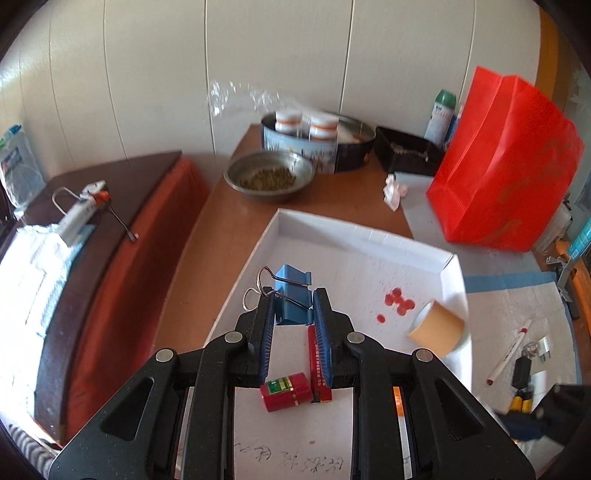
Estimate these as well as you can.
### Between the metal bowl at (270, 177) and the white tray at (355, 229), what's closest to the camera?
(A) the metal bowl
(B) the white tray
(B) the white tray

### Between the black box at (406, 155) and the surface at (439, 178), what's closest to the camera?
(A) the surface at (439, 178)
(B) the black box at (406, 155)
(A) the surface at (439, 178)

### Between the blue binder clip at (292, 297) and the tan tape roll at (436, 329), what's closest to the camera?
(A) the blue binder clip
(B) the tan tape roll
(A) the blue binder clip

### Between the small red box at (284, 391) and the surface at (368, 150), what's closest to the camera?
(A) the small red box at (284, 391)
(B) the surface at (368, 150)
(A) the small red box at (284, 391)

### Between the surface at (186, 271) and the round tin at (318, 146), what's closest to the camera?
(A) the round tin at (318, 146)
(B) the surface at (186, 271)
(B) the surface at (186, 271)

